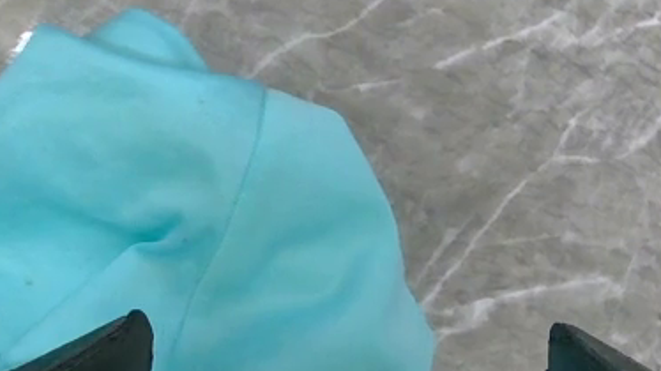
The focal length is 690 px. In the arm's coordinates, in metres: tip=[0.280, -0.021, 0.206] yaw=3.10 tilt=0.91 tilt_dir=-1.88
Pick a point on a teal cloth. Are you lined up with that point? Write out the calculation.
Teal cloth: at (122, 177)
Where the gripper would land if it went straight down: (263, 297)
Gap right in the image ≈ -0.048 m
Gap up in the image ≈ 0.041 m
Image right, in the arm's axes = (cos(yaw), sin(yaw)) = (cos(3.10), sin(3.10)) = (-0.999, 0.042)
Image up, in the arm's axes = (-sin(yaw), cos(yaw)) = (-0.042, -0.999)
Move = gap right · image right + gap up · image up = -0.048 · (-0.999, 0.042) + 0.041 · (-0.042, -0.999) = (0.046, -0.043) m
Target = tip + move = (0.280, -0.021) + (0.046, -0.043) = (0.326, -0.064) m
Length of the move = √(0.046² + (-0.043)²) = 0.063 m
Lined up (within 0.02 m)? 0.063 ≥ 0.02, so no
